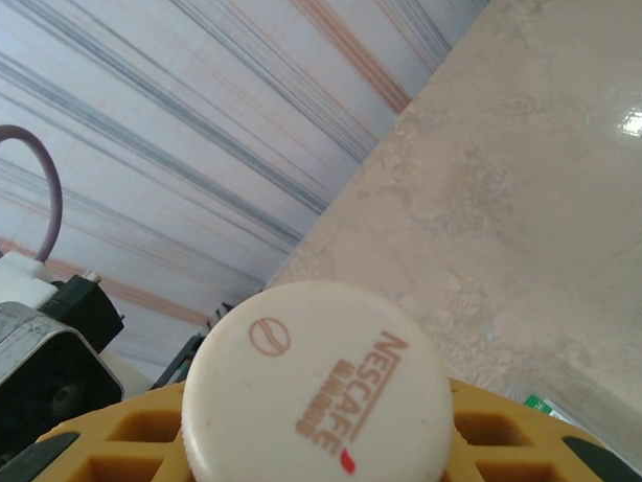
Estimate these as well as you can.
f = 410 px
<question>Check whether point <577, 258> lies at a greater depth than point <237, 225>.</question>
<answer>no</answer>
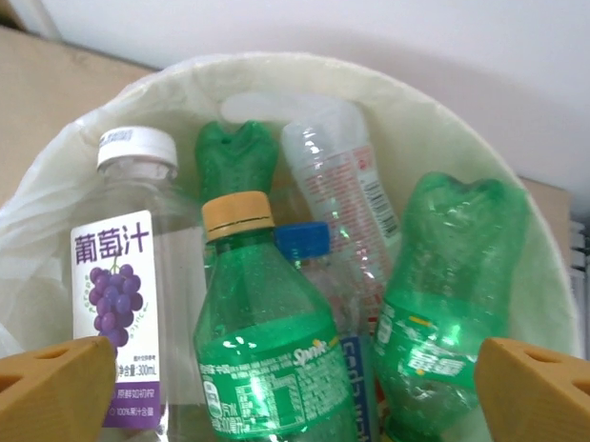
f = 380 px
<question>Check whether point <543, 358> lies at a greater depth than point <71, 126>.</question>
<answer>no</answer>
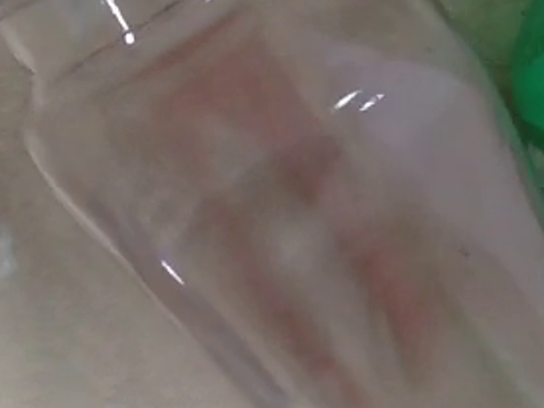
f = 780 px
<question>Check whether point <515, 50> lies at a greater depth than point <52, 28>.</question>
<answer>yes</answer>
